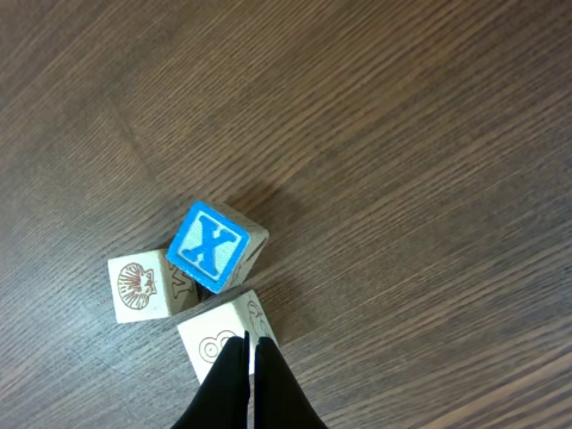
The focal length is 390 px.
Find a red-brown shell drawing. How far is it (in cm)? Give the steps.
Pixel: (137, 287)
Edge pixels: (133, 262), (140, 308)
Size in pixels = √((140 - 133)² + (308 - 262)²) = 47 px
Physical size ≈ 2.1 cm
Depth = focal length · physical size / size in pixels = 390 · 2.1 / 47 = 17.4 cm
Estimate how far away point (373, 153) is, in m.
0.171
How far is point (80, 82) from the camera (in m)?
0.222
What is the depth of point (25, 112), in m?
0.235
